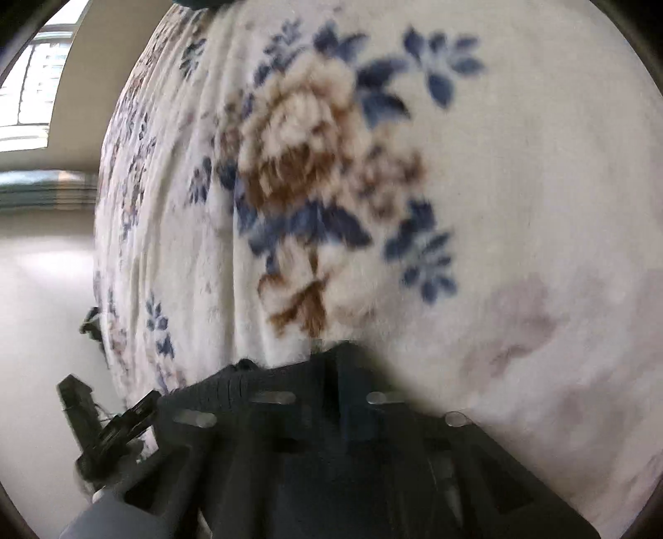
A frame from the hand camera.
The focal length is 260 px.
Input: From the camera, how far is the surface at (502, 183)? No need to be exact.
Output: 8 centimetres
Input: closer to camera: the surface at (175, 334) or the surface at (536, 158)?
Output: the surface at (536, 158)
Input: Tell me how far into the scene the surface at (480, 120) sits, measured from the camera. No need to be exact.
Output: 8 centimetres
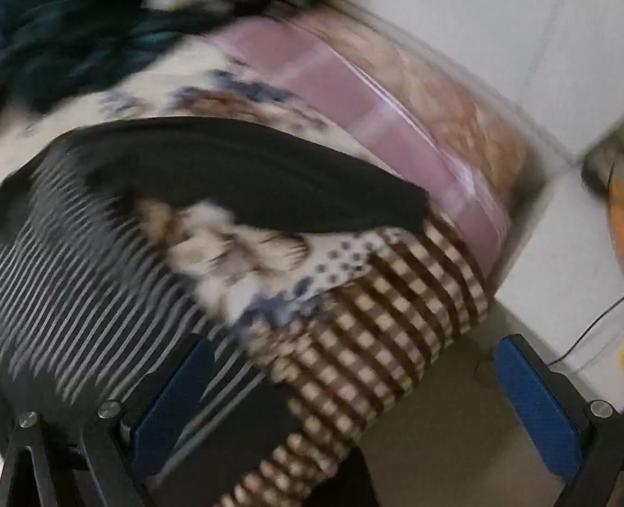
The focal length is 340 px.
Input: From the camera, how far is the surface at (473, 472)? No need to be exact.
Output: 66 centimetres
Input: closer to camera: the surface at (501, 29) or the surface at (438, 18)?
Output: the surface at (501, 29)
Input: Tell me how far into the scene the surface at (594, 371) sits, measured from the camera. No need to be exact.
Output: 32 centimetres
